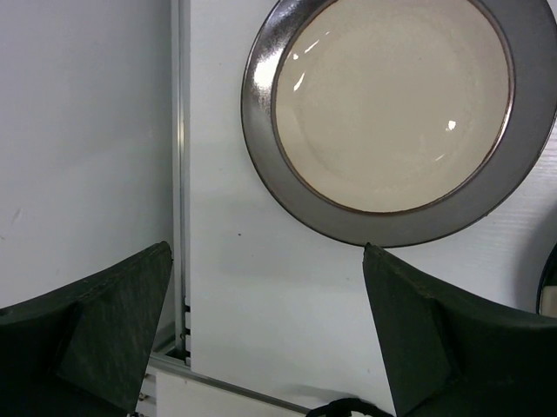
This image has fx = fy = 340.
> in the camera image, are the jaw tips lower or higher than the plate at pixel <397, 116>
lower
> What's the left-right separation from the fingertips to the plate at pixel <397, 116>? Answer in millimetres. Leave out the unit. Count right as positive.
100
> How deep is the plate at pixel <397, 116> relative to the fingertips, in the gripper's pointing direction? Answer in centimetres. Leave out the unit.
15
